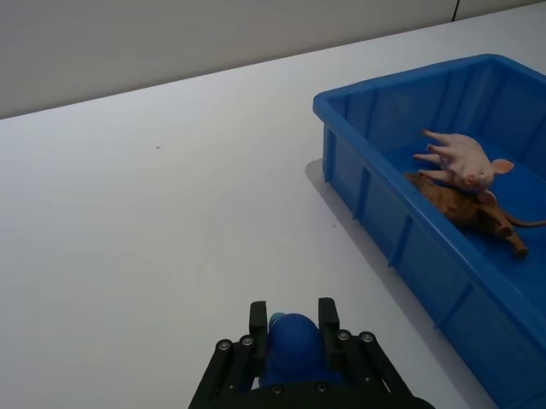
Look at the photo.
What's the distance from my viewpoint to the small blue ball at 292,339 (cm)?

roughly 15.5 cm

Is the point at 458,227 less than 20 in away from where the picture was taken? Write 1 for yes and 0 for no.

1

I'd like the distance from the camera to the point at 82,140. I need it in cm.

roughly 33.4 cm

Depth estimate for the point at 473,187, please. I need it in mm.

roughly 215 mm

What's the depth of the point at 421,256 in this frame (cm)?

roughly 18.6 cm

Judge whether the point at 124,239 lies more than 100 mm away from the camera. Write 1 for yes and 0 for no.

1

